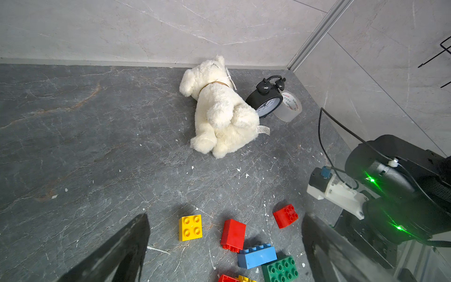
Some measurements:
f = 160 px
To widen the gap between the white tag located at (262, 129) and the yellow brick located at (190, 223) by nudging only the yellow brick located at (190, 223), which side of the yellow brick located at (190, 223) do you touch, right or left, in the camera's view?
a. right b. left
a. right
Filling the blank in 'the yellow brick located at (190, 223) is to the ___ of the black alarm clock', which word makes it true, left or right?
a. left b. right
a. left
If this photo were flipped horizontally, would the black alarm clock appear on the left or right side of the gripper?
a. left b. right
a. left
